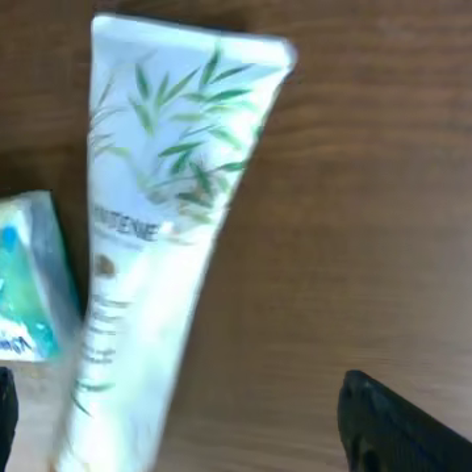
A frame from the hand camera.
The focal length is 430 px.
In the camera frame, which vertical direction should the end effector take to reach the tube: down or up?

Up.

Would the gripper's fingertips pass the tube on a forward move of 3 cm? True or false?

False.

